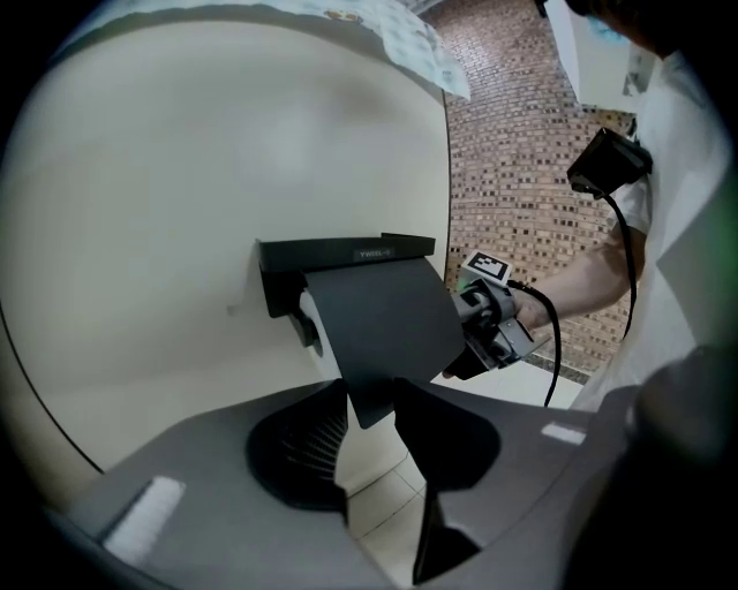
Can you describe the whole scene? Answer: Two dark gripper fingers reach toward a black holder with a dark flap, mounted on a pale, smooth surface. To the right, a person in a white top is holding another device with a black-and-white square marker on it. Behind them is a surface covered in small brown and beige tiles, and a pale patterned cloth hangs along the top.
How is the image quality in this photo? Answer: It is a wide fisheye view with dark corners, and it looks a little soft, especially near the edges.
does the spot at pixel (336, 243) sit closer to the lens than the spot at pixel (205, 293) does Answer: Yes.
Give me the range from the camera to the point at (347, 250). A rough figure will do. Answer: 12 centimetres.
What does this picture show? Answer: It shows a gripper at the edge of a dark flap on a black wall-mounted holder, with a person holding a second device nearby.
